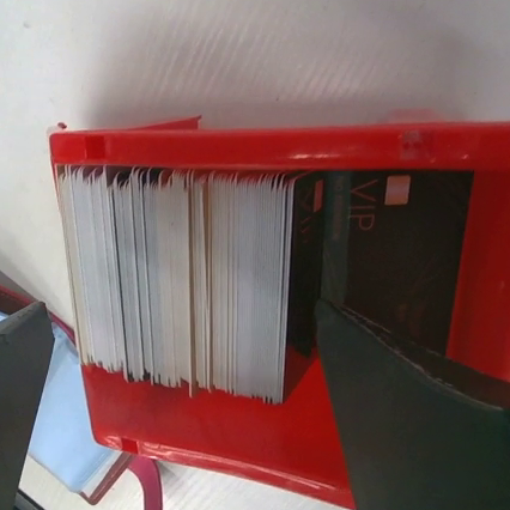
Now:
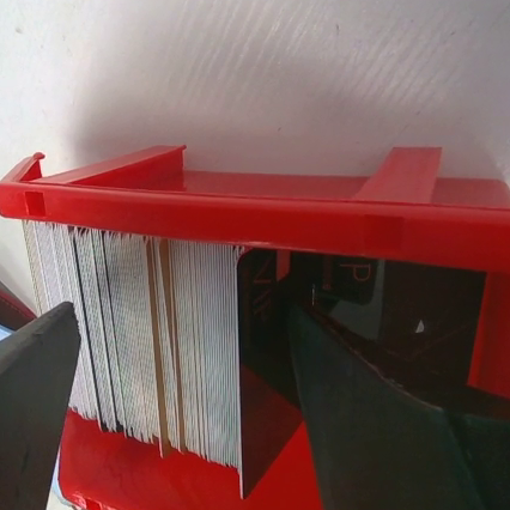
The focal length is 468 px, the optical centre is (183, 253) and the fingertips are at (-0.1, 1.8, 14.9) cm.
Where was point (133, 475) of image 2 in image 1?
[157, 420]
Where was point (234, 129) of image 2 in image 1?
[237, 101]
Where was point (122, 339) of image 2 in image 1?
[156, 286]
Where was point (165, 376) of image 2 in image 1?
[199, 317]
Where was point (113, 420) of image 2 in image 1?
[140, 369]
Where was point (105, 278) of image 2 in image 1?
[143, 221]
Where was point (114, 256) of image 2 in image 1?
[153, 200]
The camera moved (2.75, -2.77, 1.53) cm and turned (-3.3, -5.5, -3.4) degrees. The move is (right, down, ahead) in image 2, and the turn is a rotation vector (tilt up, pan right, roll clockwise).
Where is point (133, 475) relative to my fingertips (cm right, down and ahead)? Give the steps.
In image 1: (157, 420)
Lens distortion: small
Corrected for the turn = (157, 420) rotated by (3.3, 5.5, 3.4) degrees = (193, 389)
Disparity in y = 389 − 475 = -86 px
Pixels from centre = 389 − 253 = 136 px
Depth = (focal length × move down − pixels from centre × move ahead) ÷ disparity = (468 × (-2.77) − 136 × 1.53) ÷ (-86) = (-1296.36 − 208.08) ÷ (-86) = -1504.44 ÷ (-86) = 17.5 cm
Right of the camera = (x − centre x) × depth ÷ focal length = (133 − 183) × 17.5 ÷ 468 = -1.9 cm
Down from the camera = (y − centre y) × depth ÷ focal length = (475 − 253) × 17.5 ÷ 468 = 8.3 cm
Offset = (right, down, depth) − fingertips = (-1.9, 8.3, 17.5) − (-0.1, 1.8, 14.9) = (-1.8, 6.5, 2.6) cm
Would the fingertips close on that exact spot? no
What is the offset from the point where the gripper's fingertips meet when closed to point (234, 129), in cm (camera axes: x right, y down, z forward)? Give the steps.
In image 1: (237, 101)
Lens distortion: small
Corrected for the turn = (237, 101) rotated by (3.3, 5.5, 3.4) degrees = (295, 73)
Disparity in x = 295 − 234 = 61 px
Pixels from centre = 295 − 183 = 112 px
Depth = (focal length × move right − pixels from centre × move ahead) ÷ disparity = (468 × 2.75 − 112 × 1.53) ÷ 61 = (1287 − 171.36) ÷ 61 = 1115.64 ÷ 61 = 18.3 cm
Right of the camera = (x − centre x) × depth ÷ focal length = (234 − 183) × 18.3 ÷ 468 = 2.0 cm
Down from the camera = (y − centre y) × depth ÷ focal length = (129 − 253) × 18.3 ÷ 468 = -4.8 cm
Offset = (right, down, depth) − fingertips = (2.0, -4.8, 18.3) − (-0.1, 1.8, 14.9) = (2.1, -6.6, 3.4) cm
Would the fingertips close on that exact spot? no
